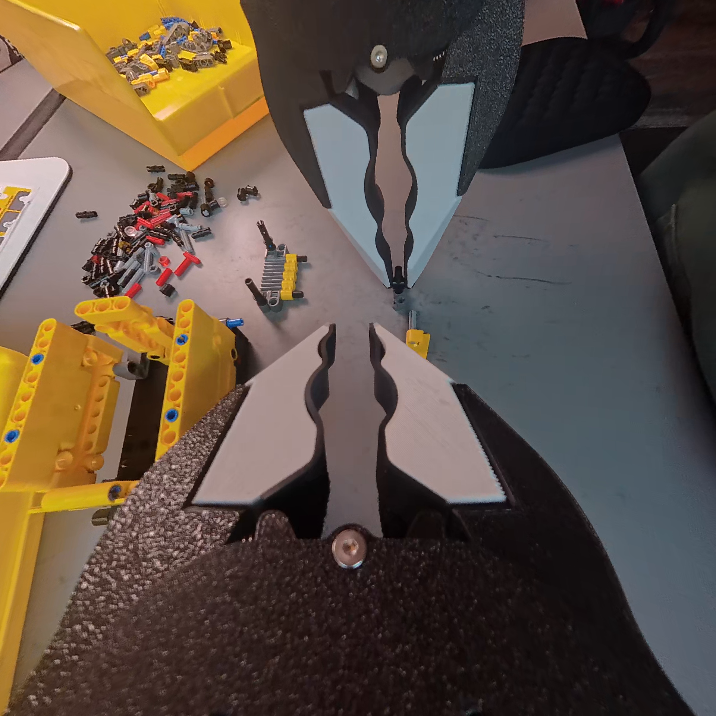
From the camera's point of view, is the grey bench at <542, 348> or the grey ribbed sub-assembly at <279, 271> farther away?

the grey ribbed sub-assembly

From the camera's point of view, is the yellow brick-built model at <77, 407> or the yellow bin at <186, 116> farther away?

the yellow bin

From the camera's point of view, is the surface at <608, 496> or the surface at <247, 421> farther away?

the surface at <608, 496>

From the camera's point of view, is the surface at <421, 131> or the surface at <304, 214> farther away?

the surface at <304, 214>

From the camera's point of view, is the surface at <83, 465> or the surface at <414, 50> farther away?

the surface at <83, 465>

